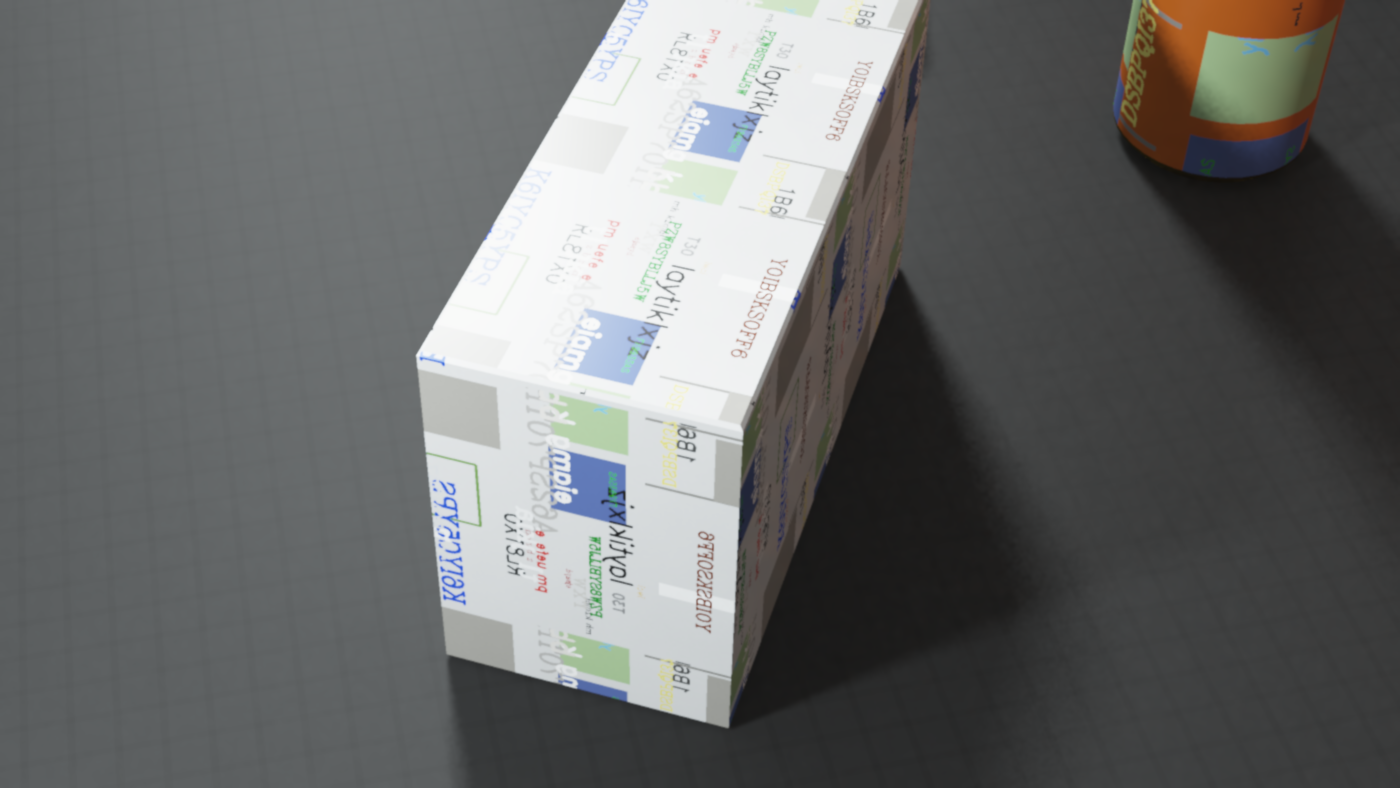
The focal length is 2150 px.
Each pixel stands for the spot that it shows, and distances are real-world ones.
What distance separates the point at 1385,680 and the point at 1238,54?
17.1 centimetres

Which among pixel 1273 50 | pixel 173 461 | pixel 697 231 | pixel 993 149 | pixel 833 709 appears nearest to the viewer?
pixel 697 231

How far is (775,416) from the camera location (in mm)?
415

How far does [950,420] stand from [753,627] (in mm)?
91

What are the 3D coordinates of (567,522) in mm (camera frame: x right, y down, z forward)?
(-26, 25, 417)

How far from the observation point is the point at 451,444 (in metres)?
0.41

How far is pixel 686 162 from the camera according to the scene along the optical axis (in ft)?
1.44

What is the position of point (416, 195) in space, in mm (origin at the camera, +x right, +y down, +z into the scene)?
(-75, -53, 569)

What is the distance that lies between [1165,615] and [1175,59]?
0.526 feet

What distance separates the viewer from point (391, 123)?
0.59m

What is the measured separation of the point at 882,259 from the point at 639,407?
0.14 metres

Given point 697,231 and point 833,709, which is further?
point 833,709

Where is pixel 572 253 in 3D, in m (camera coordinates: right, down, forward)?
(-0.025, -0.027, 0.417)

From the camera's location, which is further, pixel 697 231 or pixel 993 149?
pixel 993 149

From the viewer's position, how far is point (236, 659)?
0.46 meters

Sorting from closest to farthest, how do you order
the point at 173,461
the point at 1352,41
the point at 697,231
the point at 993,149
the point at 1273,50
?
the point at 697,231
the point at 173,461
the point at 1273,50
the point at 993,149
the point at 1352,41

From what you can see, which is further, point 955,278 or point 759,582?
point 955,278

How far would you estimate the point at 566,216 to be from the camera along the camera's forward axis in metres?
0.42

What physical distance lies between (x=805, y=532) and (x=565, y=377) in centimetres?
11.1

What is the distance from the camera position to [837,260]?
447 millimetres

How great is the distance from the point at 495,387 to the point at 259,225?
0.18m

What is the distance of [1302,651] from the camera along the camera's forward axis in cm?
46.5

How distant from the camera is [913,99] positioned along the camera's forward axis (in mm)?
505
